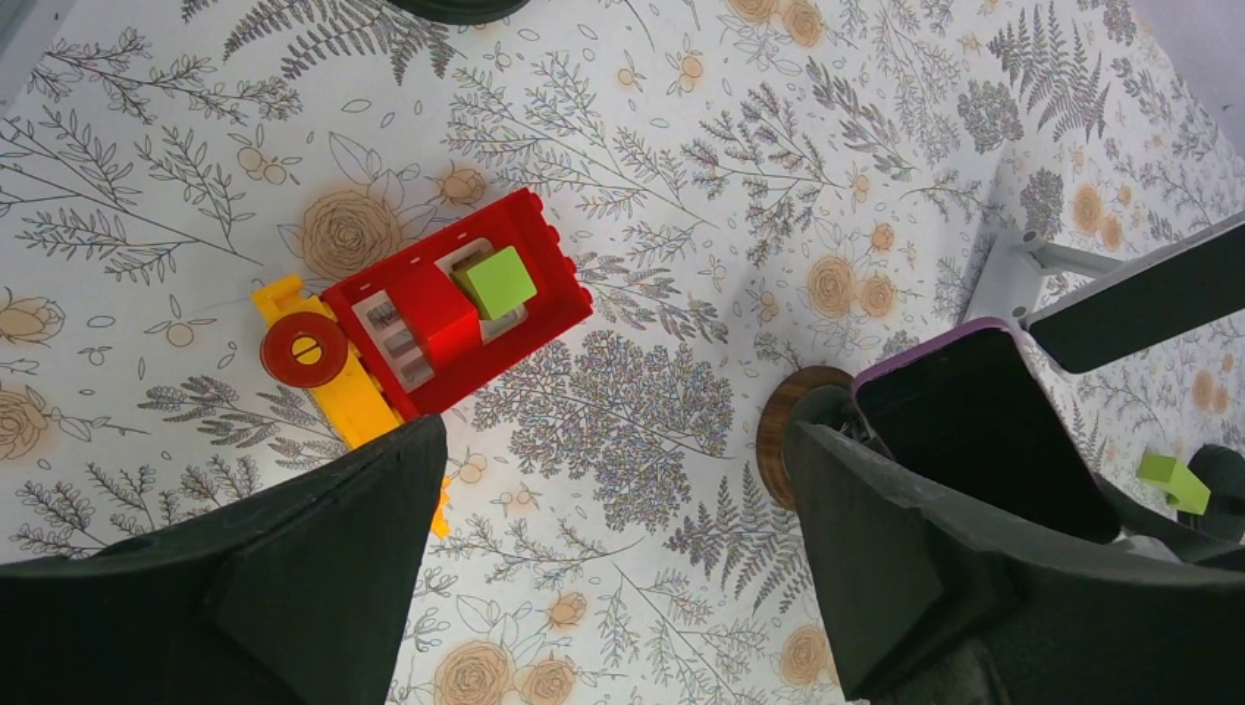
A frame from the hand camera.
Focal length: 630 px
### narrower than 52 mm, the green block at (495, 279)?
yes

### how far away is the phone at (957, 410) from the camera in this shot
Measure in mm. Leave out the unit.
281

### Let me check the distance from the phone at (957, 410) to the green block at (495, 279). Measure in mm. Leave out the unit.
214

